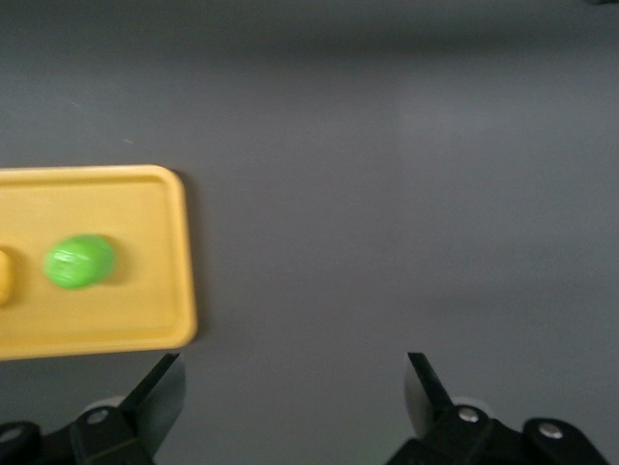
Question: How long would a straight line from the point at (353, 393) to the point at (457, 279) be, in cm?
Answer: I get 25.5 cm.

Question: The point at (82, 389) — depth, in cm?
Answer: That's 58.0 cm.

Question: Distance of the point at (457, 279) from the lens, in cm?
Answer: Its depth is about 60.5 cm.

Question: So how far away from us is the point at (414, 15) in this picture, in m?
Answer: That's 0.532 m.

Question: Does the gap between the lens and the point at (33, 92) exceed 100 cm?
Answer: No

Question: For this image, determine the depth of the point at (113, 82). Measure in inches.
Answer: That's 20.1 in.

